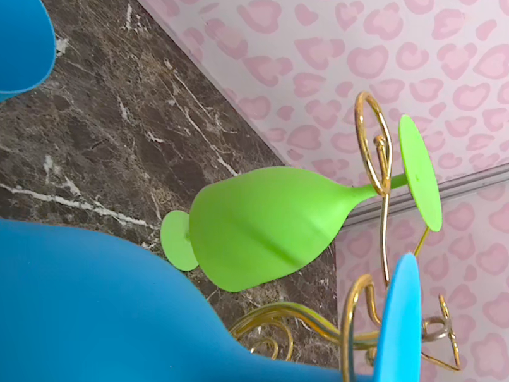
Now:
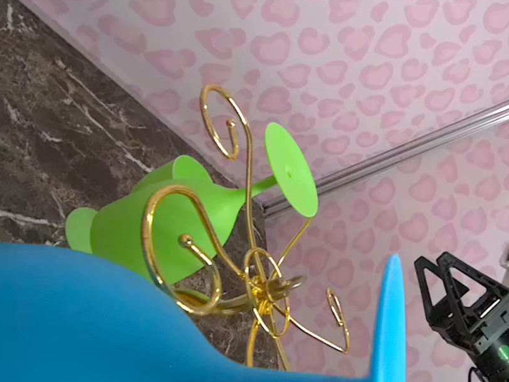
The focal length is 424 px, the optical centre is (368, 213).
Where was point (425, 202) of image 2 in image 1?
[506, 232]
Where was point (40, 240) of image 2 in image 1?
[137, 241]
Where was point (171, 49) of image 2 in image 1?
[270, 56]
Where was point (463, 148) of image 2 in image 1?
out of view
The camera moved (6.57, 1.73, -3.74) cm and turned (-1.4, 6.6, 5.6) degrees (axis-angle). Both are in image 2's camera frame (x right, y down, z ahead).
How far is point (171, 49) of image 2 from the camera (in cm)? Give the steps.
Same point in image 1: (270, 56)
Lens distortion: small, but non-square pixels can throw off triangulation
Depth by eye ≈ 72.4 cm
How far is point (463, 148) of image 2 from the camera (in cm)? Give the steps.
Same point in image 1: out of view, so can't triangulate
Depth by eye ≈ 105.7 cm
